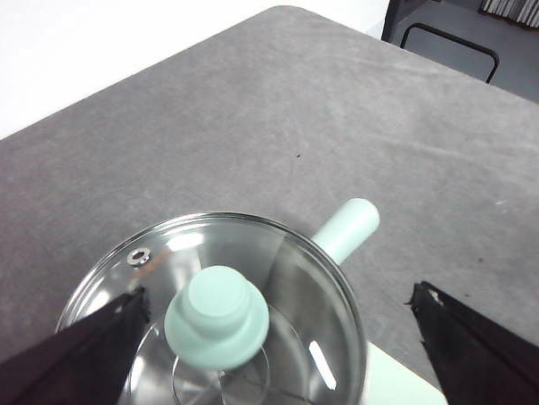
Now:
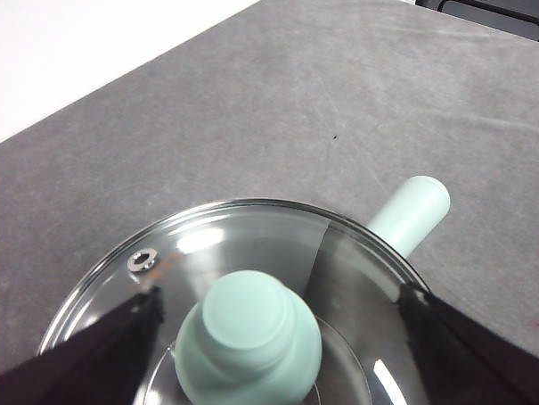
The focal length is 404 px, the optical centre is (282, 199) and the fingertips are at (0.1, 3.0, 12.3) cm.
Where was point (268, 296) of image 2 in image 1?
[232, 283]
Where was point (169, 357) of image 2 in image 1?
[153, 333]
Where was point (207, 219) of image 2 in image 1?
[189, 227]
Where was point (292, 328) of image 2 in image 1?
[248, 305]
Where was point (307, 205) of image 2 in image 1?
[267, 220]
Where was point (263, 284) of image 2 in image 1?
[229, 275]
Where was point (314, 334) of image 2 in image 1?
[263, 312]
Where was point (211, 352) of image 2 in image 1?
[191, 319]
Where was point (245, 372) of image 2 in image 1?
[214, 332]
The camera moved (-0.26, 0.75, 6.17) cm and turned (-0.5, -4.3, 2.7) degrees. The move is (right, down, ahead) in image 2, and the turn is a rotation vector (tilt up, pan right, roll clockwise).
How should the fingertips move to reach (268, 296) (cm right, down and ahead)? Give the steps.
In image 1: (232, 283)
Lens distortion: small
Corrected for the turn = (232, 283) rotated by (0.5, 4.3, -2.7) degrees = (266, 280)
Shift in y = 280 - 296 = -16 px
Pixels from centre = 280 - 199 = 81 px
Depth = (focal length * move down - pixels from centre * move ahead) / shift = (404 * 0.75 - 81 * 6.17) / (-16) = (303 - 499.77) / (-16) = -196.77 / (-16) = 12.3 cm
Right of the camera = (x - centre x) * depth / focal length = (268 - 282) * 12.3 / 404 = -0.4 cm
Down from the camera = (y - centre y) * depth / focal length = (296 - 199) * 12.3 / 404 = 3.0 cm
Offset = (right, down, depth) - fingertips = (-0.4, 3.0, 12.3) - (0.1, 3.0, 12.3) = (-0.5, 0.0, 0.0) cm
Would the fingertips close on that exact spot? yes
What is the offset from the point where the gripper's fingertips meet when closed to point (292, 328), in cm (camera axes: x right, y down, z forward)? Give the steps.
In image 1: (248, 305)
Lens distortion: small
Corrected for the turn = (248, 305) rotated by (0.5, 4.3, -2.7) degrees = (283, 302)
Shift in y = 302 - 328 = -26 px
Pixels from centre = 302 - 199 = 103 px
Depth = (focal length * move down - pixels from centre * move ahead) / shift = (404 * 0.75 - 103 * 6.17) / (-26) = (303 - 635.51) / (-26) = -332.51 / (-26) = 12.8 cm
Right of the camera = (x - centre x) * depth / focal length = (292 - 282) * 12.8 / 404 = 0.3 cm
Down from the camera = (y - centre y) * depth / focal length = (328 - 199) * 12.8 / 404 = 4.1 cm
Offset = (right, down, depth) - fingertips = (0.3, 4.1, 12.8) - (0.1, 3.0, 12.3) = (0.2, 1.1, 0.5) cm
Would the fingertips close on that exact spot? maybe
